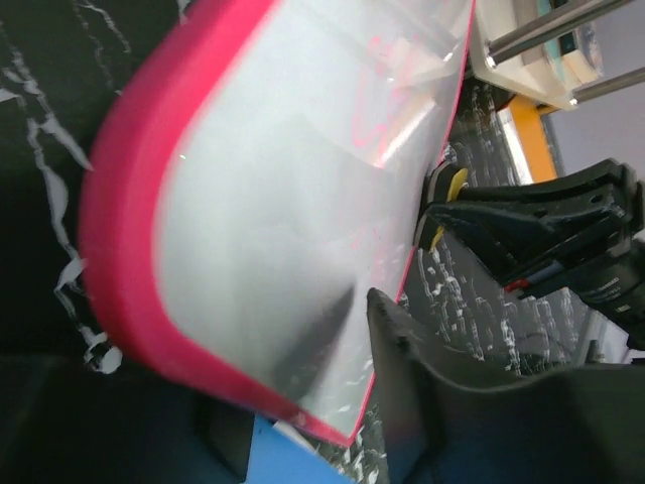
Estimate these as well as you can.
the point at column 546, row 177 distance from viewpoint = 76 centimeters
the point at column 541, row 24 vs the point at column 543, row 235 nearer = The point at column 543, row 235
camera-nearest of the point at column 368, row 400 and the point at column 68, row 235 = The point at column 68, row 235
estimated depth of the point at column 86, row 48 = 19 centimeters
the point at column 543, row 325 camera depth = 62 centimeters
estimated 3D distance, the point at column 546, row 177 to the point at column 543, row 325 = 31 centimeters
